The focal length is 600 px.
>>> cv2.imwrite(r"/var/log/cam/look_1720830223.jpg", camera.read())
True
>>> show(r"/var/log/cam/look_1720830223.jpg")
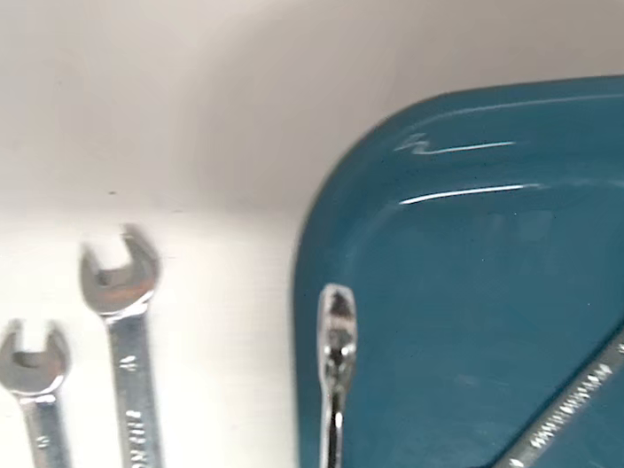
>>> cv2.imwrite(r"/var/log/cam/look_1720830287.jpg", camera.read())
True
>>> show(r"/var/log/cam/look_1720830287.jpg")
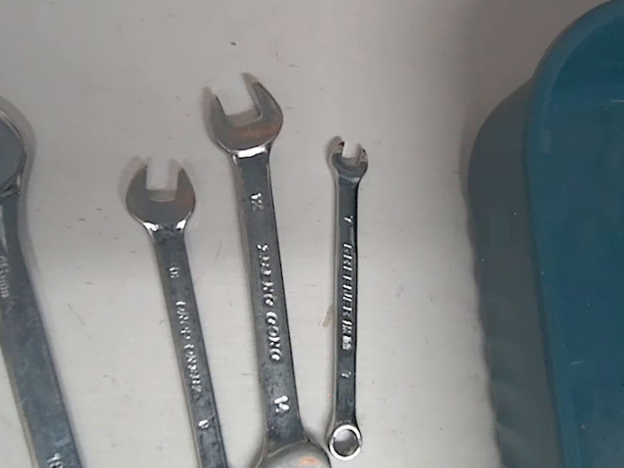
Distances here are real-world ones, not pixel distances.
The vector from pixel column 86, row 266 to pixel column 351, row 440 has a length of 11.2 centimetres.
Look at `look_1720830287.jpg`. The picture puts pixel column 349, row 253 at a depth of 22.8 centimetres.
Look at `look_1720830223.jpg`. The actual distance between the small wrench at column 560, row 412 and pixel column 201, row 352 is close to 12.7 centimetres.
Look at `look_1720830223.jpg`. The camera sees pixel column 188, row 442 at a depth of 20.7 centimetres.
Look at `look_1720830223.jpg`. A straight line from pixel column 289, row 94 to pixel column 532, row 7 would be 9.4 centimetres long.
